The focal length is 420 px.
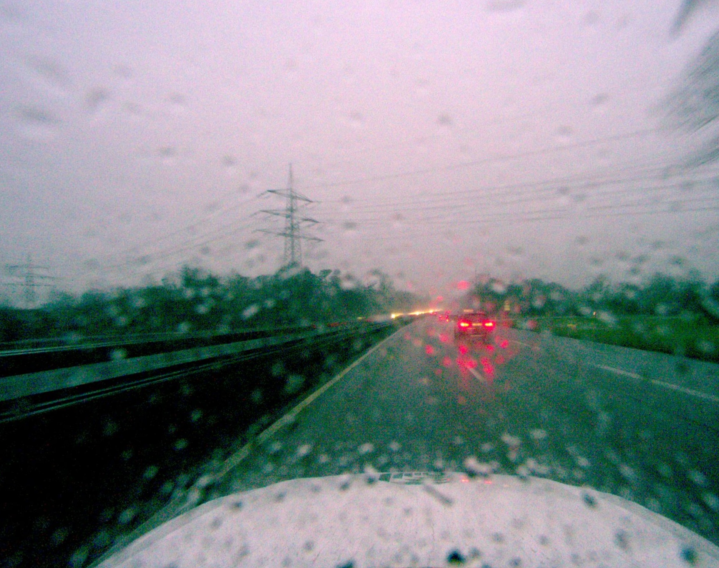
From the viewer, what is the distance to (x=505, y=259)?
50260 mm

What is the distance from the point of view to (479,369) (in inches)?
437

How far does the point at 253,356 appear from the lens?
1008 centimetres

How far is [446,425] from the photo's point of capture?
5.61 meters

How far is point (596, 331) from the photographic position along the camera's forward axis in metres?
24.4

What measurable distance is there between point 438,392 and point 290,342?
19.8ft

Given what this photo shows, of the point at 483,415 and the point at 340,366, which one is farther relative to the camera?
the point at 340,366

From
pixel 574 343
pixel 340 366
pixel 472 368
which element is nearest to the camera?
pixel 472 368

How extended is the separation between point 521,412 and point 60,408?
223 inches

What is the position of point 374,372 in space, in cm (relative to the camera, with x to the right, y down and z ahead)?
(41, 226, 1079)

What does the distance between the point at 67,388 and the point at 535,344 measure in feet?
166

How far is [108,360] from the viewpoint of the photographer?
16.7 feet

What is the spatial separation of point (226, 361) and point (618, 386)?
310 inches

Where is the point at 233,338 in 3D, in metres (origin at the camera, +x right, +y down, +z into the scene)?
(-2.38, 1.06, 8.43)

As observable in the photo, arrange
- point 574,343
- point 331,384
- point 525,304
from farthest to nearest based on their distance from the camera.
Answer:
point 525,304 → point 574,343 → point 331,384

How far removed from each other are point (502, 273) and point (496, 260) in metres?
1.83

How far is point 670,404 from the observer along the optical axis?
245 inches

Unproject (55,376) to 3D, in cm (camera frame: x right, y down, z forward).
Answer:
(-311, 96, 470)

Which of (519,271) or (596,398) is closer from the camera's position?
(596,398)

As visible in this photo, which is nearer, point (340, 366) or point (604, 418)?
point (604, 418)

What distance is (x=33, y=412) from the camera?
14.5 ft

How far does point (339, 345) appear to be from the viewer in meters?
20.0

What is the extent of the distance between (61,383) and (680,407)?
27.3ft
